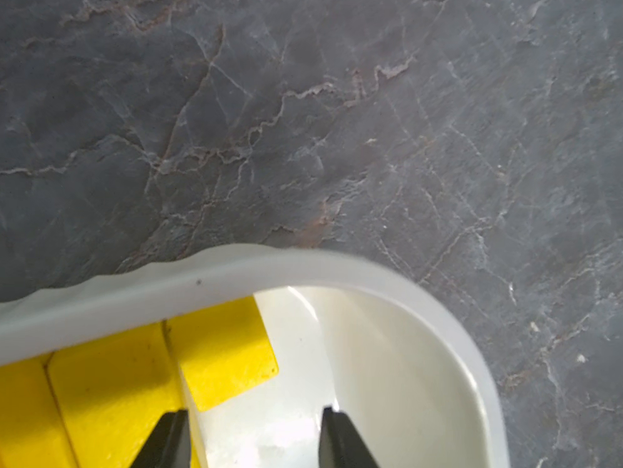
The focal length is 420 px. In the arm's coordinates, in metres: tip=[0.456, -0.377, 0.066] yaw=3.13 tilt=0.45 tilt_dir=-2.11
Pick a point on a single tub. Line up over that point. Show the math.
Single tub: at (100, 304)
Where the gripper would land: (232, 390)
Offset right in the picture ≈ -0.029 m
Offset up in the picture ≈ 0.037 m
Picture right, in the arm's axes = (cos(yaw), sin(yaw)) = (cos(3.13), sin(3.13)) = (-1.000, 0.012)
Picture up, in the arm's axes = (-sin(yaw), cos(yaw)) = (-0.012, -1.000)
Move = offset right · picture right + offset up · picture up = -0.029 · (-1.000, 0.012) + 0.037 · (-0.012, -1.000) = (0.029, -0.037) m
Goal = tip + move = (0.456, -0.377) + (0.029, -0.037) = (0.485, -0.414) m
Length of the move = √(0.029² + (-0.037)²) = 0.047 m
Lined up before moving (within 0.02 m)? 0.047 ≥ 0.02, so no
